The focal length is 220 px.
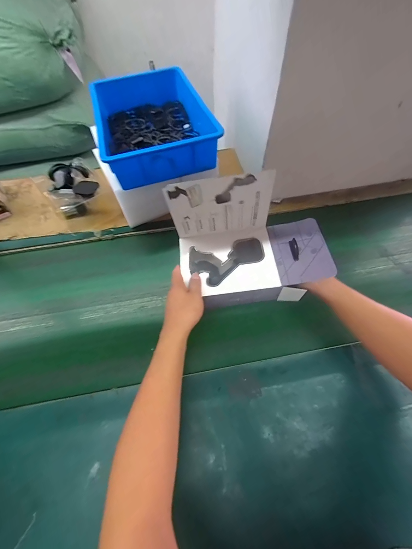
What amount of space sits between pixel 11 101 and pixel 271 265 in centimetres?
149.3

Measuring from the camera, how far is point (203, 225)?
48.4 cm

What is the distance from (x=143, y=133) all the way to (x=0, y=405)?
0.808 meters

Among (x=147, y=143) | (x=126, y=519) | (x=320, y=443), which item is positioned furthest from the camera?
(x=147, y=143)

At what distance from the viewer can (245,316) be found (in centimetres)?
48.3

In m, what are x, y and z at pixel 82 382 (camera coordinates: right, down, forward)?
(-0.322, 0.283, 0.586)

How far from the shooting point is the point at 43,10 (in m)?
0.954

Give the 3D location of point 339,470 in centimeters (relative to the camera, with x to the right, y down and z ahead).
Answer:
(21.4, 31.5, 35.9)

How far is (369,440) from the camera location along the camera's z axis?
1.268 ft

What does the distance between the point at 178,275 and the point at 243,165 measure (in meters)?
0.544

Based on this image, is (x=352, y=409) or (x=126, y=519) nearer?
(x=126, y=519)

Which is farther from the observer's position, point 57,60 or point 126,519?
point 57,60

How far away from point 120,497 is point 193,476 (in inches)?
5.87

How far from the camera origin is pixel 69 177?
0.658 metres

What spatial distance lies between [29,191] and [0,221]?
150mm

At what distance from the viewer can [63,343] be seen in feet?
1.773

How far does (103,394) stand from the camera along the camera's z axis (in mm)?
426

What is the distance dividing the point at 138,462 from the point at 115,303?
0.339 meters

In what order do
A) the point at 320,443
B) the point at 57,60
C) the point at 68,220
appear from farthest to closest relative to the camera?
the point at 57,60, the point at 68,220, the point at 320,443

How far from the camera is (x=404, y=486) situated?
13.82 inches

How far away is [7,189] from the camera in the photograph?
0.770m

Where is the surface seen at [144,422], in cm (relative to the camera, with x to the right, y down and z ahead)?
(-8.1, 19.4, 29.3)
